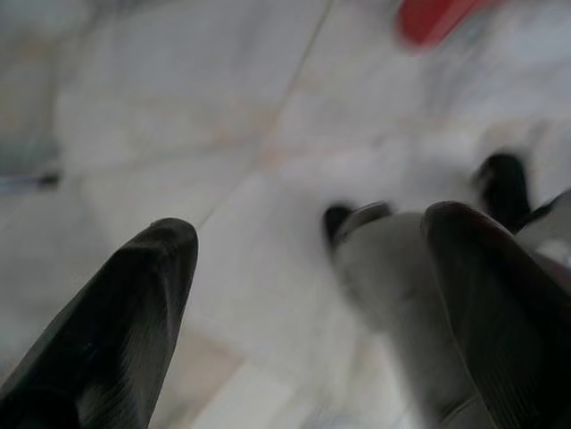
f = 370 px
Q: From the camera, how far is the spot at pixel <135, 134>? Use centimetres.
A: 62.5
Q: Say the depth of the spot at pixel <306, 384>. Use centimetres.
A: 64.0
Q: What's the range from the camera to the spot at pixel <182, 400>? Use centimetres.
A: 65.8
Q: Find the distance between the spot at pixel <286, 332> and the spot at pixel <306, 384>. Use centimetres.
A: 10.3
